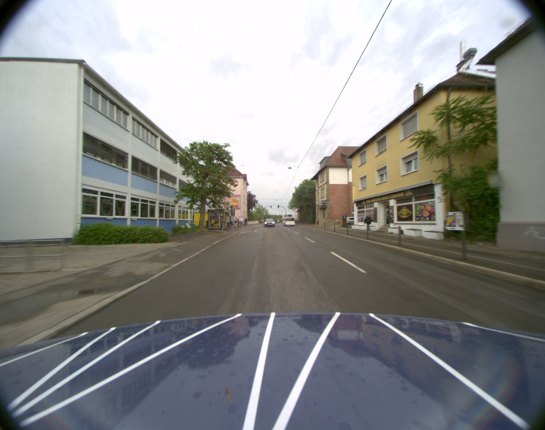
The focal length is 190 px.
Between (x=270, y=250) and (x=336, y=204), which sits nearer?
(x=270, y=250)

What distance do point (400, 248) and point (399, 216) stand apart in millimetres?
8111

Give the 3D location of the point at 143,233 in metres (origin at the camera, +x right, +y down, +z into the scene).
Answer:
(-7.63, 0.97, 11.24)

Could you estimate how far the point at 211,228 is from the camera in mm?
23391

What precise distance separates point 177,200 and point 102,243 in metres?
13.2

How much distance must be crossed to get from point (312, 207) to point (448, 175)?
35.3 m

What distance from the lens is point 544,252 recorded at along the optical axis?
24.1 ft

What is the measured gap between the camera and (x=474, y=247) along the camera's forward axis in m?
9.65

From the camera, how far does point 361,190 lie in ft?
71.8

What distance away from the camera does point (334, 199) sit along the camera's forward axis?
3435cm

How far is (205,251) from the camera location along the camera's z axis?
9.64 meters

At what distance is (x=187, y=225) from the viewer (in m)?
26.2

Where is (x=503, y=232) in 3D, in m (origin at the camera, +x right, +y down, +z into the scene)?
(10.39, 0.70, 8.66)

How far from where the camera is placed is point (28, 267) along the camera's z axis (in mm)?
6722

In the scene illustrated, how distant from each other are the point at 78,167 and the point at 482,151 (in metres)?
24.3

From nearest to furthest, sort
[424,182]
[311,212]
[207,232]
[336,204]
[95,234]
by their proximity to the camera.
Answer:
[95,234] < [424,182] < [207,232] < [336,204] < [311,212]

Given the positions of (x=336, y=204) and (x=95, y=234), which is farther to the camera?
(x=336, y=204)

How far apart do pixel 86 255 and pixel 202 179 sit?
12870mm

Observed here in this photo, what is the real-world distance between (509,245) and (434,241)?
3.36 meters

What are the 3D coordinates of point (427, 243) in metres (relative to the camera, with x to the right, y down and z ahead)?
(9.14, 1.54, 11.38)

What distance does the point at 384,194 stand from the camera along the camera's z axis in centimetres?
1706

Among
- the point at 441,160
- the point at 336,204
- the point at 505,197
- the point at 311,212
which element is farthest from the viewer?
the point at 311,212

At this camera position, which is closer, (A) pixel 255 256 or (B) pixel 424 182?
(A) pixel 255 256
